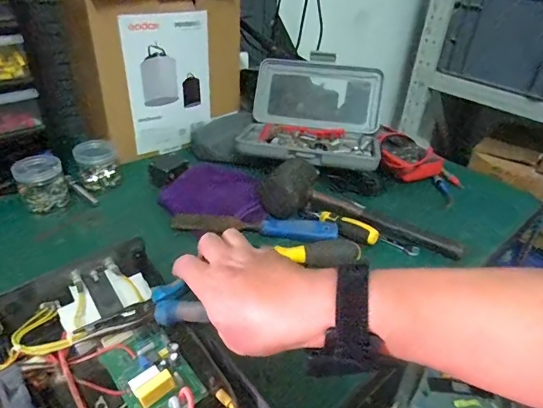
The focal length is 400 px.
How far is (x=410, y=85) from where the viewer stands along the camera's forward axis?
5.411 feet

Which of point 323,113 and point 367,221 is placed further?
point 323,113

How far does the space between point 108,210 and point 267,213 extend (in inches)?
9.46

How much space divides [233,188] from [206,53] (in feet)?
0.87

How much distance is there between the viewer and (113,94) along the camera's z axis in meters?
0.67

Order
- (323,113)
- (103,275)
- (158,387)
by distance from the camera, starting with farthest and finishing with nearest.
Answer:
(323,113) > (103,275) > (158,387)

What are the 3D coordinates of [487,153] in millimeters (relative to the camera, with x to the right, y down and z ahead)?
(725, -170, 1356)

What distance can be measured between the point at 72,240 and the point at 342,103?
0.59 metres

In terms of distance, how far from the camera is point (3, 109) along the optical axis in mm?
583

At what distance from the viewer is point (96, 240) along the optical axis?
1.841ft

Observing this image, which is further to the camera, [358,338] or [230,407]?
[230,407]

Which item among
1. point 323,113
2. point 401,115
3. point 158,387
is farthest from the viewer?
point 401,115

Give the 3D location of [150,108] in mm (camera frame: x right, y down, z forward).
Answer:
(-211, -167, 701)

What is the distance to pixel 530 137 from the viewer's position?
59.42 inches

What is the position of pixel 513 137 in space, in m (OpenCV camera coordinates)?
(0.953, -0.261, 1.588)

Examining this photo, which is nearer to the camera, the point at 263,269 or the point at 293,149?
the point at 263,269

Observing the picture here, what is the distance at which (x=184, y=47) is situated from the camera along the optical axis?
2.259ft

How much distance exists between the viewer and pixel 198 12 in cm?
67.3

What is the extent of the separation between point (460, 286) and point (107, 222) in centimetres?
49.3

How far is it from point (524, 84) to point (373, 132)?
1.11 meters

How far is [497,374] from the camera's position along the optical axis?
0.24 metres

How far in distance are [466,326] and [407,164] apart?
0.49 metres

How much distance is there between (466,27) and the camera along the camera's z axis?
147.2cm
